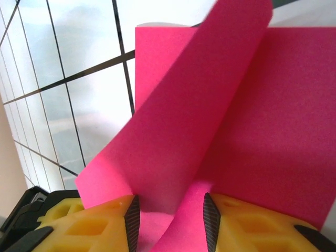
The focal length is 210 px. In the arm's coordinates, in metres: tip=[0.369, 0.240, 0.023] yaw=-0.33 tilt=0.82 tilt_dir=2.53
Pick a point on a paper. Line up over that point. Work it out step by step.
Paper: pixel (262, 131)
Spot straight below the gripper: (177, 201)
Offset right in the picture ≈ 0.033 m
Offset up in the picture ≈ 0.038 m
Picture right, in the arm's axes = (cos(yaw), sin(yaw)) = (cos(-0.33), sin(-0.33)) = (0.946, -0.324)
Picture up, in the arm's axes = (-sin(yaw), cos(yaw)) = (0.324, 0.946)
Move = offset right × picture right + offset up × picture up = 0.033 × (0.946, -0.324) + 0.038 × (0.324, 0.946) = (0.044, 0.025) m
New position = tip + move = (0.369, 0.240) + (0.044, 0.025) = (0.413, 0.265) m
Distance to move = √(0.044² + 0.025²) = 0.051 m
Already lined up (within 0.02 m)? 0.051 ≥ 0.02, so no
